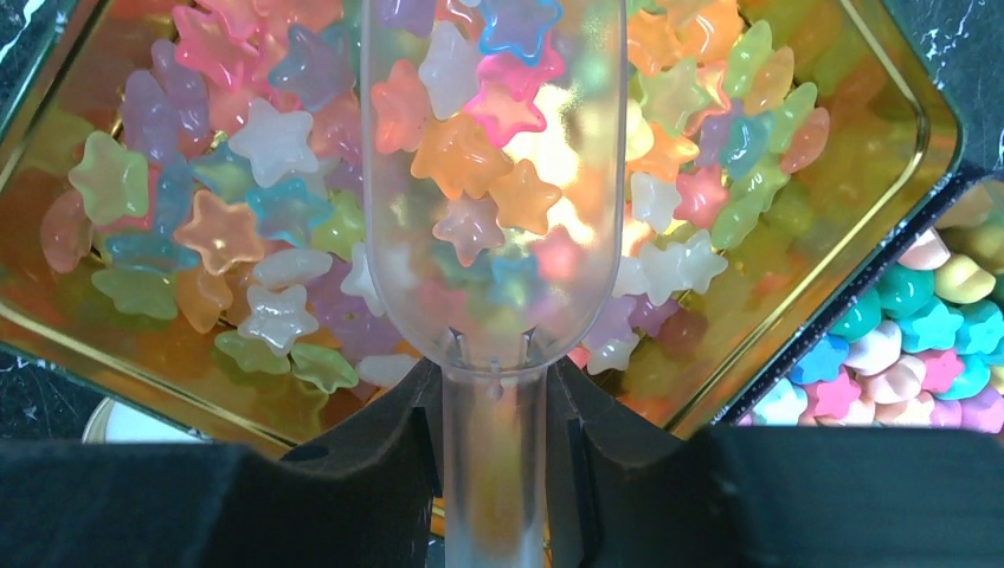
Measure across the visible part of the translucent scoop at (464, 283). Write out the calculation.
True size ≈ 5.3 cm
Edge pixels: (374, 283), (612, 283)
Size in the image = 612 - 374 = 238 px
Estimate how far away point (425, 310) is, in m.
0.109
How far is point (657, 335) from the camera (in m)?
0.184
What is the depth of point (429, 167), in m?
0.104
